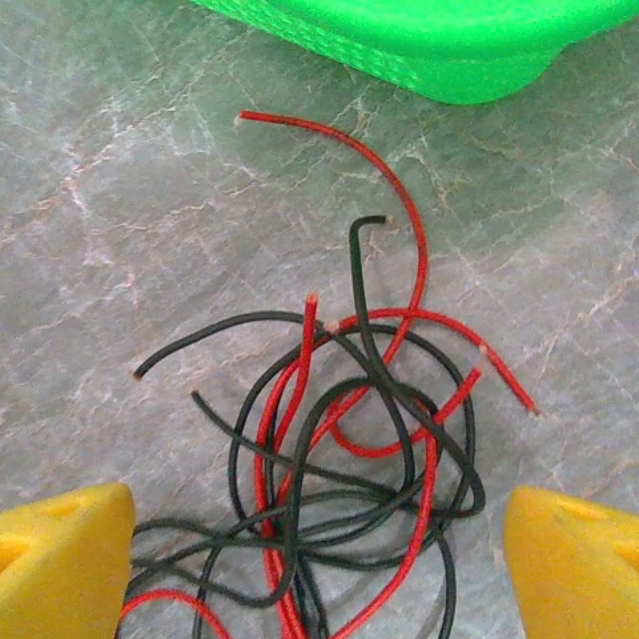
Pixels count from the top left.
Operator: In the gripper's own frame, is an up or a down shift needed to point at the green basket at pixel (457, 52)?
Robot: up
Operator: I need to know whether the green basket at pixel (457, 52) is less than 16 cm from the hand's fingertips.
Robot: yes
